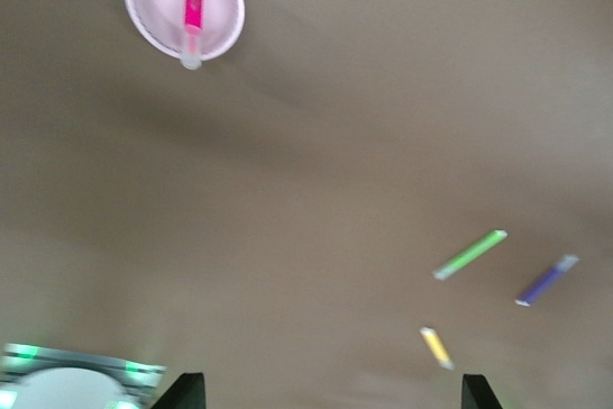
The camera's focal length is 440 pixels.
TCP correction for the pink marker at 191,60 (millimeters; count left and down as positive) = [137, -180]
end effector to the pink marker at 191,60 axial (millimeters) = 224
